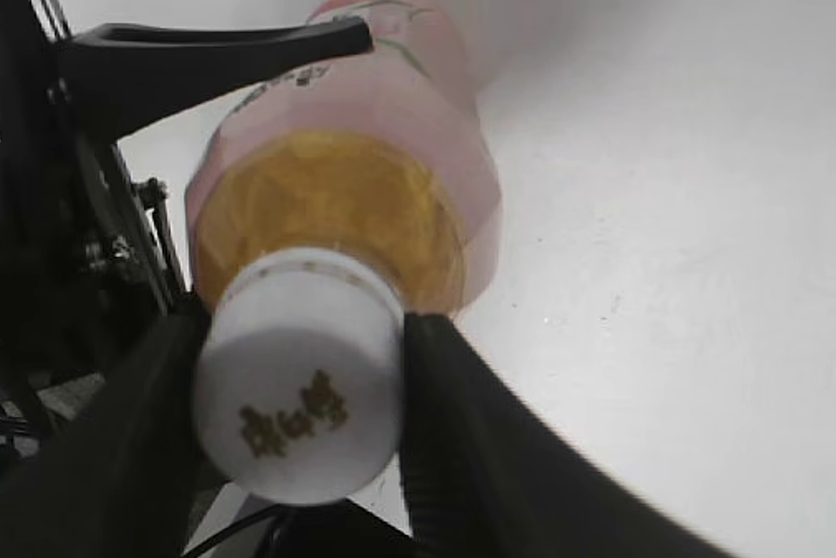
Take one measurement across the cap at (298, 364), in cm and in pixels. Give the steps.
Real size: about 3.6 cm
Opposite edges: (295, 505), (301, 249)
Size in the image = sqrt((301 - 295)^2 + (505 - 249)^2) = 256 px
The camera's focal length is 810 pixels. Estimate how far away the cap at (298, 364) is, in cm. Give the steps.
Depth = focal length * real size / size in the image = 810 * 3.6 / 256 = 11.4 cm
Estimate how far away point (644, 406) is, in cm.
30.6
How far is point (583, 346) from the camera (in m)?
0.31
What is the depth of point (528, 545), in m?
0.07
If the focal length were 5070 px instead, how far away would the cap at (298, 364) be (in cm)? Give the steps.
Depth = focal length * real size / size in the image = 5070 * 3.6 / 256 = 71.3 cm
